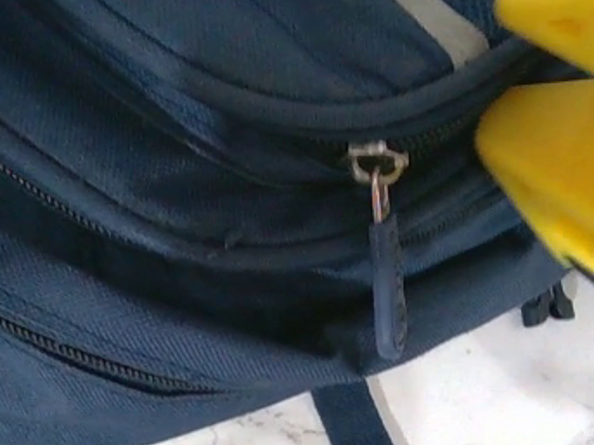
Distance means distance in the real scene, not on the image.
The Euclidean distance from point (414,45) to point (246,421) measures 15 cm.
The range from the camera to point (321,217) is 15 cm.
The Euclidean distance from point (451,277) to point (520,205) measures 3 cm.
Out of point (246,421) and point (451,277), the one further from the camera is point (246,421).
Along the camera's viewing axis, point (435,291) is 17 cm out.
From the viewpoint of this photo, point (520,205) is 15 cm away.
